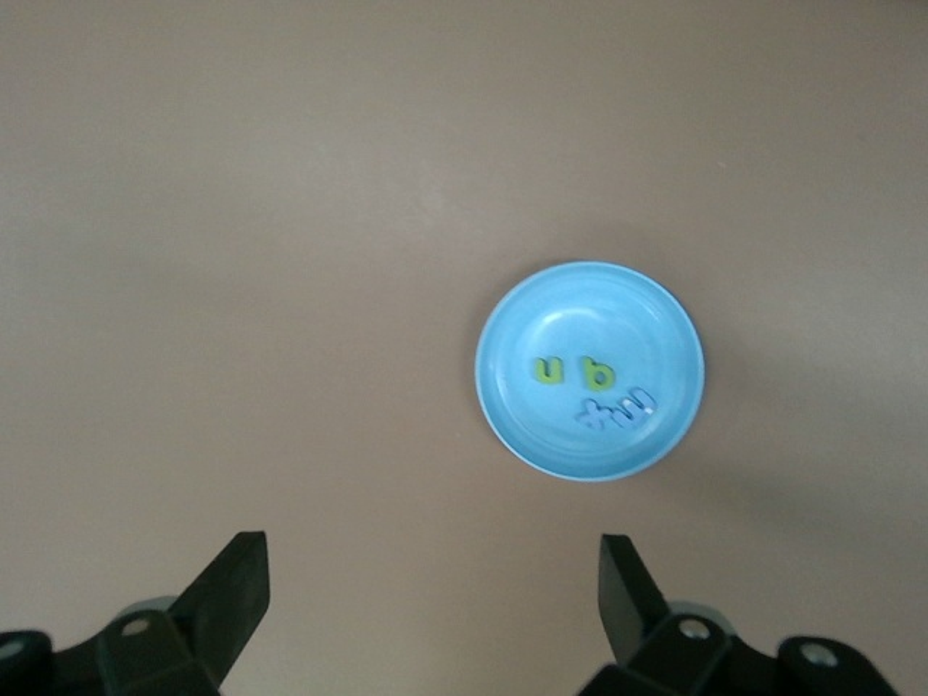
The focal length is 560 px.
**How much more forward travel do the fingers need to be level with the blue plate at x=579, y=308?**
35.7 centimetres.

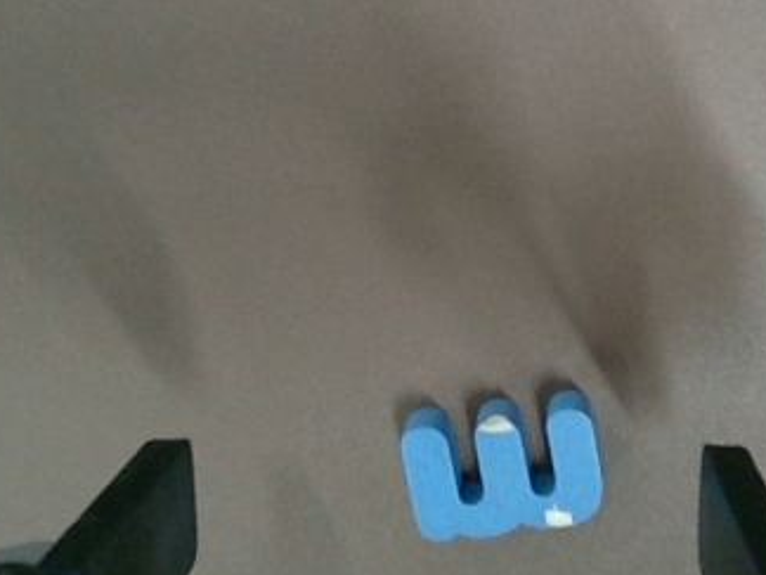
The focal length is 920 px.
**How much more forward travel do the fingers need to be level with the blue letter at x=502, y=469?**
0.8 centimetres.

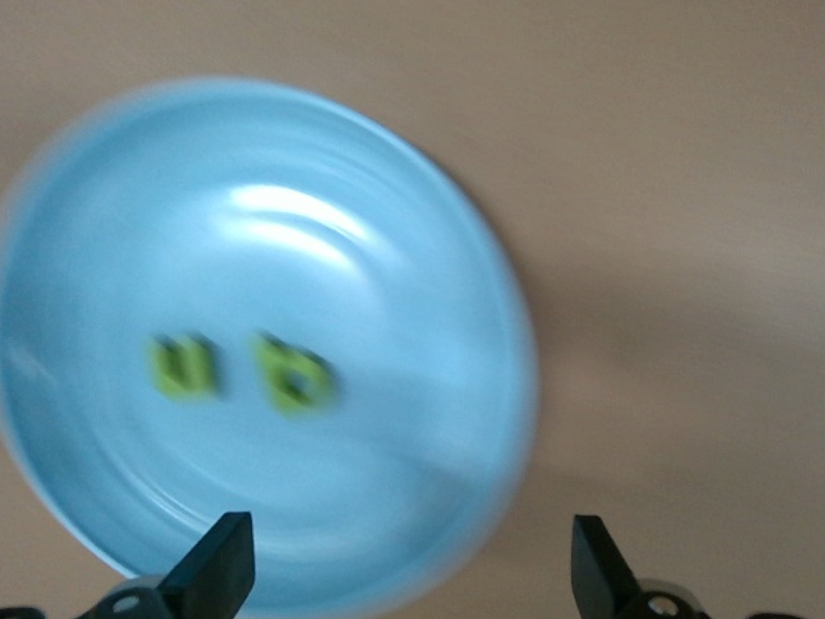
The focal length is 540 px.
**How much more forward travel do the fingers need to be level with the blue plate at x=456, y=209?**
2.0 centimetres.

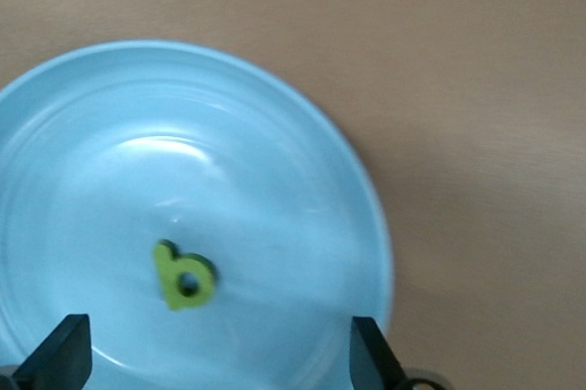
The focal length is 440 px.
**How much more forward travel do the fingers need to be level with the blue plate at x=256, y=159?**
3.1 centimetres.

